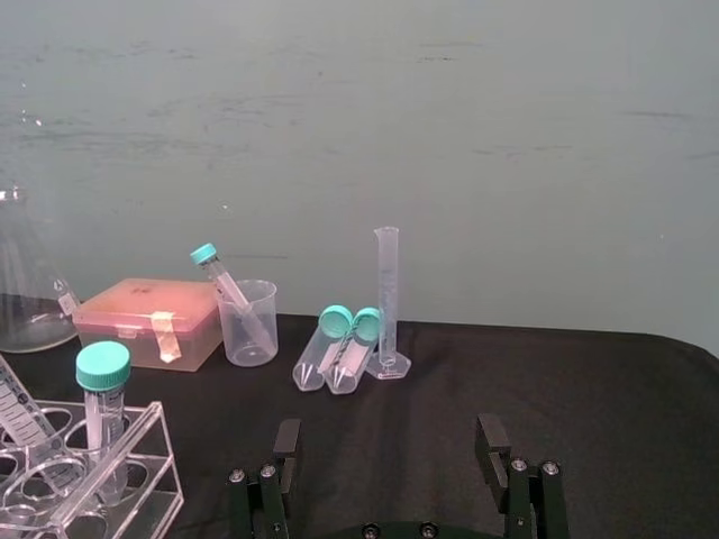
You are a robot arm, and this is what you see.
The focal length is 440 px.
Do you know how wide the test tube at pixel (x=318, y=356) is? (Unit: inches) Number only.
1.1
